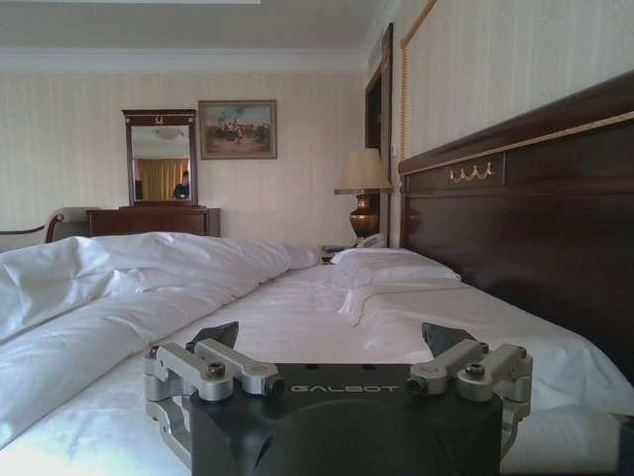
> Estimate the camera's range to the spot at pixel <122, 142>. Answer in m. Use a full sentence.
The camera sees the spot at pixel <122, 142> at a depth of 3.98 m.
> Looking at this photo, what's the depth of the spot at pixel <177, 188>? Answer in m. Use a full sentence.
The range from the camera to the spot at pixel <177, 188> is 4.01 m.
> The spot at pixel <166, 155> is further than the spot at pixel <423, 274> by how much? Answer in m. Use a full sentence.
Relative to the camera, the spot at pixel <166, 155> is deeper than the spot at pixel <423, 274> by 2.45 m.
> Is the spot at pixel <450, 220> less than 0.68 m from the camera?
no
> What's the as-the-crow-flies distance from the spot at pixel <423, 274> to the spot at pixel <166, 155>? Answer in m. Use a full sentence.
A string stretched from the spot at pixel <423, 274> to the spot at pixel <166, 155> would measure 3.28 m.
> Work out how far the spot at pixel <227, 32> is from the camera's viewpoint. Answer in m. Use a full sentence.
In camera coordinates, the spot at pixel <227, 32> has a depth of 3.47 m.
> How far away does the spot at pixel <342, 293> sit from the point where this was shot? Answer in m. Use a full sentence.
The camera sees the spot at pixel <342, 293> at a depth of 1.60 m.
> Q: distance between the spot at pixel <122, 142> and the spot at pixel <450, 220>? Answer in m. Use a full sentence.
A straight line from the spot at pixel <122, 142> to the spot at pixel <450, 220> would be 3.59 m long.
